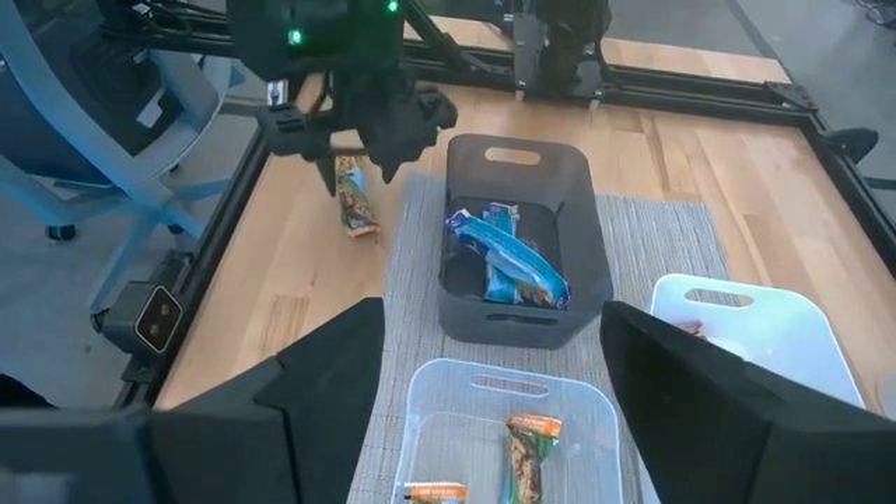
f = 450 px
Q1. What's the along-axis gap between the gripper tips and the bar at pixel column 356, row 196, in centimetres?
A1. roughly 38.2 centimetres

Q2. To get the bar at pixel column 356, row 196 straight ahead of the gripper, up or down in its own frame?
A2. down

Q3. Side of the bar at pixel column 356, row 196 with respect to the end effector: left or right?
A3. left

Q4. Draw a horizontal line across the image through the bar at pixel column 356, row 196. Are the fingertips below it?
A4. yes

